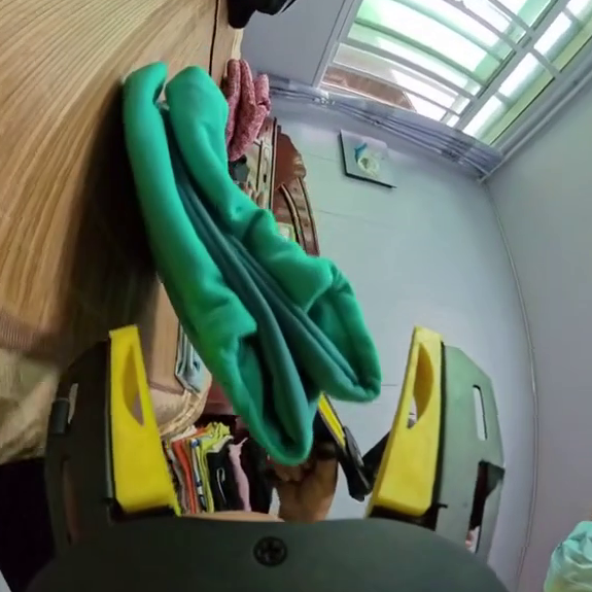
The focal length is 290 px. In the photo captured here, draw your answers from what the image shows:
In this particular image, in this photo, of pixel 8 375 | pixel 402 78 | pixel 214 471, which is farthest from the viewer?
pixel 402 78

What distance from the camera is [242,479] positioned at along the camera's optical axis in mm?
838

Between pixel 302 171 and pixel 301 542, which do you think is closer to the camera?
pixel 301 542

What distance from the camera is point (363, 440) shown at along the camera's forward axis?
150.5 cm

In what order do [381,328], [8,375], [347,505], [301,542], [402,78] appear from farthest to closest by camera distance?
[402,78] → [381,328] → [347,505] → [8,375] → [301,542]

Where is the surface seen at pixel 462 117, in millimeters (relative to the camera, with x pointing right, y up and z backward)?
(1717, 1828, -2412)

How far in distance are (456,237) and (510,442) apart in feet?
5.721

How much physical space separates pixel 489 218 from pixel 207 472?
3.221 m

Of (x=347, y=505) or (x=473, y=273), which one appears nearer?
(x=347, y=505)

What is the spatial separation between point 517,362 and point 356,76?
2.815 meters

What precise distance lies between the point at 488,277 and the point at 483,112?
1714 millimetres

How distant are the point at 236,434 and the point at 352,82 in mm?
2849

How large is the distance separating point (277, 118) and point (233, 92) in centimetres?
154.3

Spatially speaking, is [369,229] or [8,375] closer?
[8,375]

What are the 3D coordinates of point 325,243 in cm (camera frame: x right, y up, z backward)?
(19.8, 34.6, -190.0)

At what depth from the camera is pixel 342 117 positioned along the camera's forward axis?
2346mm

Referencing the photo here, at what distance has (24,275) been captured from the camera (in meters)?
0.100

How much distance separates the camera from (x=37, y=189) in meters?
0.101

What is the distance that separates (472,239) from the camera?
2372 millimetres

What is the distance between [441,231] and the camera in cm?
227.6

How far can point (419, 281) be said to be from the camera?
6.584 feet

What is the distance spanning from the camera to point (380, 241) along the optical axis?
203.8 cm

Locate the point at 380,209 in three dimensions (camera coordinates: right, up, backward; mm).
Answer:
(652, 667, -2156)
